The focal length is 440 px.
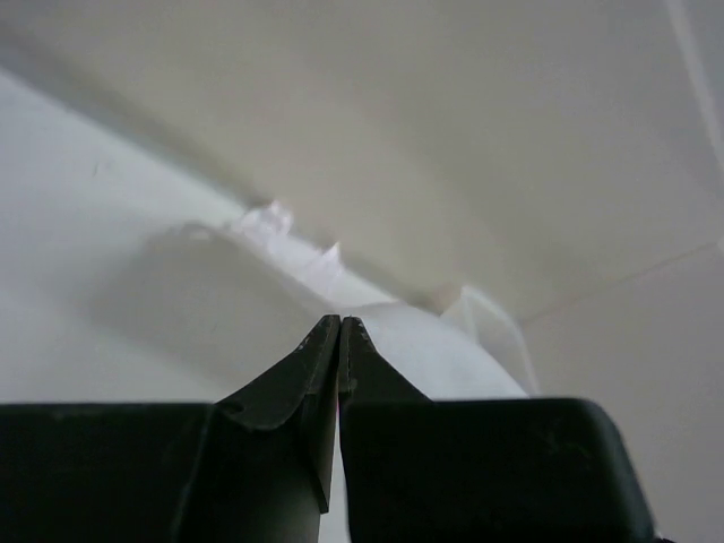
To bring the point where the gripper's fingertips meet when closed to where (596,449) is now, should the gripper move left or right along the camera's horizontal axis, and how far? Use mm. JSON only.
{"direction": "right", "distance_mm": 22}

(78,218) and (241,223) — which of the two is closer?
(78,218)

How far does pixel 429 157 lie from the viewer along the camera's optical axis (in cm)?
59.3

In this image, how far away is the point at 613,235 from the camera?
2.421 feet

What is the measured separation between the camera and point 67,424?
3.3 cm

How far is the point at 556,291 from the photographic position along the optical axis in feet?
2.846

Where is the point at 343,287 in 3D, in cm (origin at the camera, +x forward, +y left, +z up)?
(76.7, 1.8, -1.7)

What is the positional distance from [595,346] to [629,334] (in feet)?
0.212

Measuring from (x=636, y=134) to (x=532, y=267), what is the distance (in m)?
0.288

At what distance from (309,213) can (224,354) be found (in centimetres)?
25.4

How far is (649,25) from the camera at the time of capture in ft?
1.524

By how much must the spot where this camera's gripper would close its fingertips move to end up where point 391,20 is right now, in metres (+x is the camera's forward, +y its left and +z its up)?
(0.302, -0.044, 0.281)

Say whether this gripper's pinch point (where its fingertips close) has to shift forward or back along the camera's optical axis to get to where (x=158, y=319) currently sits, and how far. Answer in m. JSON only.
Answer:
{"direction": "forward", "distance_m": 0.326}

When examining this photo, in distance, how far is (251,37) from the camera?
1.505 feet

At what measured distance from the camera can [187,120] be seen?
0.534 meters

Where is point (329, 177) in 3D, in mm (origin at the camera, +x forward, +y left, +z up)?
(612, 33, 140)

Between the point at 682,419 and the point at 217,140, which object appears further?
the point at 682,419

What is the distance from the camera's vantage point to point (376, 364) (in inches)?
3.86

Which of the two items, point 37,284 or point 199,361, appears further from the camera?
point 199,361

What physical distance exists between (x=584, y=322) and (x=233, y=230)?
0.716 m

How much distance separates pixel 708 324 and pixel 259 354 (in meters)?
0.753

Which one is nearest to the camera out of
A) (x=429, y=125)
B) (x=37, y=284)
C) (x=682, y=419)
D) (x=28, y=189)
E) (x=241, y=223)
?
(x=37, y=284)

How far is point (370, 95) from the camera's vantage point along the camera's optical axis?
0.517 meters

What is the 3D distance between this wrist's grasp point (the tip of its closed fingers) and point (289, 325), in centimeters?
48.3

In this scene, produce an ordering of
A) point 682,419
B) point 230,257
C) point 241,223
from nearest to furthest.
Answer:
point 230,257 → point 241,223 → point 682,419

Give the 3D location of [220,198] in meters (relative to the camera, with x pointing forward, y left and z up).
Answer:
(0.626, 0.190, 0.113)

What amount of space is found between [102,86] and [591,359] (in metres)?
0.917
